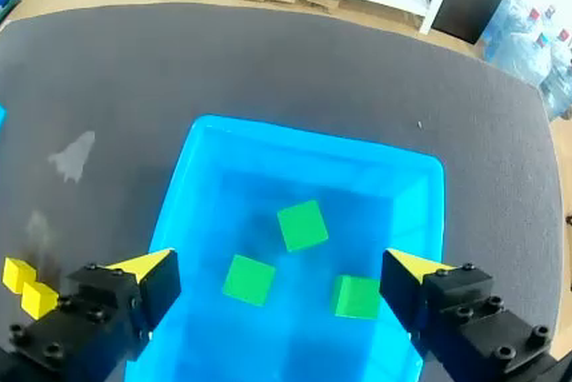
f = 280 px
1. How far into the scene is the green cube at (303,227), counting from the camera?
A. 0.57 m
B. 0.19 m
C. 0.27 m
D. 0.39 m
B
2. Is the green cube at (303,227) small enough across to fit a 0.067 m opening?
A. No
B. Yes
B
